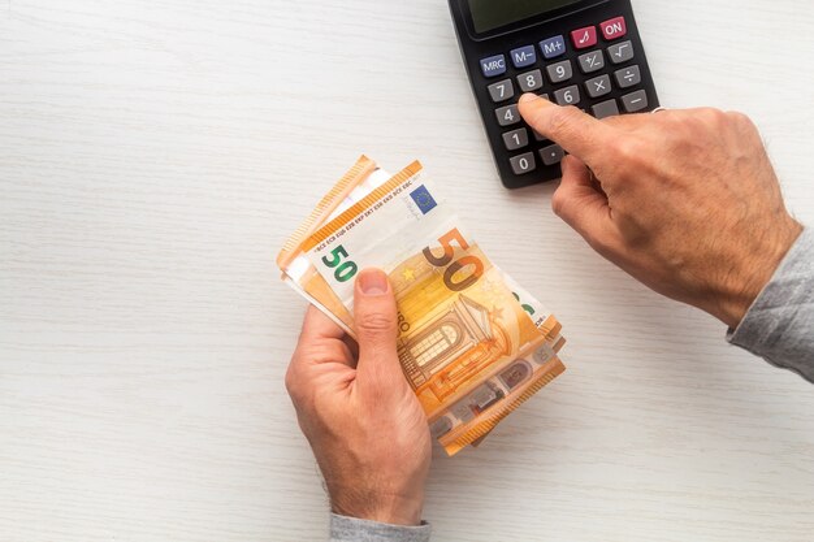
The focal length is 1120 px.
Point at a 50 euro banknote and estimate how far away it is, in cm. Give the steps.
Pixel: (433, 295)
Edge pixels: (329, 194), (524, 399)
Apparent size = sqrt((524 - 329)**2 + (399 - 194)**2) = 283 px
True size ~ 14.6 cm
Depth = focal length * true size / apparent size = 1120 * 14.6 / 283 = 57.8 cm
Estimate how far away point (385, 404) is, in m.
0.56
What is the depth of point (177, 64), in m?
0.59
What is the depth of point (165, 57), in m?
0.59
